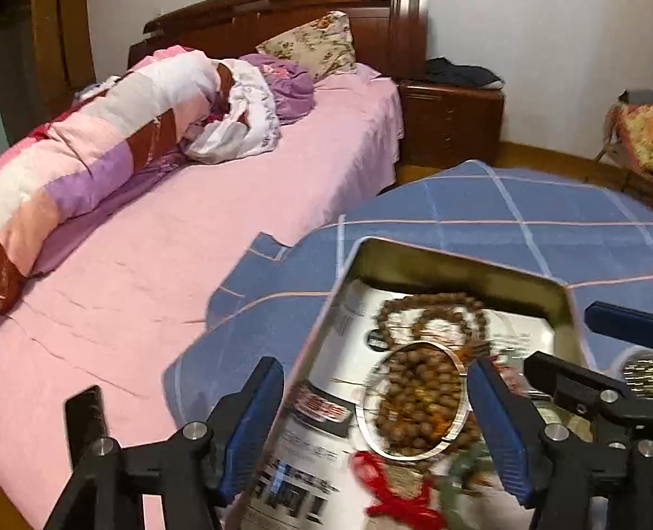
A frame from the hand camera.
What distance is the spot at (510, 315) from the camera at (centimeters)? around 21.3 centimeters
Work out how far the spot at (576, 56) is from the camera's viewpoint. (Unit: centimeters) around 130.9 centimeters
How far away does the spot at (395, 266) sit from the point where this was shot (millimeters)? around 234 millimeters
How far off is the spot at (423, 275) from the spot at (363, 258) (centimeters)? around 4.3 centimeters
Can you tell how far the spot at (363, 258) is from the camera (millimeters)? around 232 millimeters
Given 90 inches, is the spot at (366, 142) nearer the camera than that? yes
